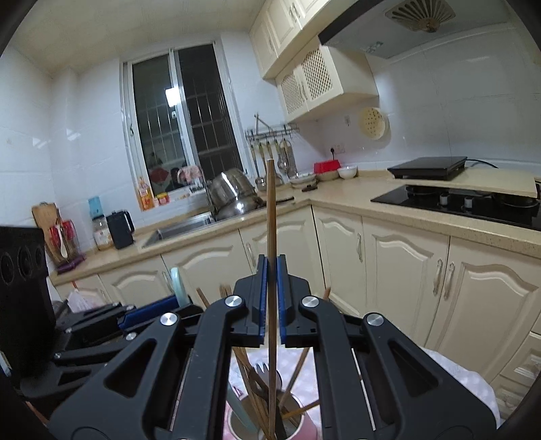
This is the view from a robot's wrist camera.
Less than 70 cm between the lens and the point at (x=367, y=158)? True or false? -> False.
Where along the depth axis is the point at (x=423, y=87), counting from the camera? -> 75.3 cm.
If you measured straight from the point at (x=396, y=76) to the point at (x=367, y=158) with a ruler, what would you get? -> 65.0 cm.
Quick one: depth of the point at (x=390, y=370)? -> 4.2 cm.
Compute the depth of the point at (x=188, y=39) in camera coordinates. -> 132.0 cm.
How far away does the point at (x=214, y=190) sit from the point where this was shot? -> 130.5 cm.
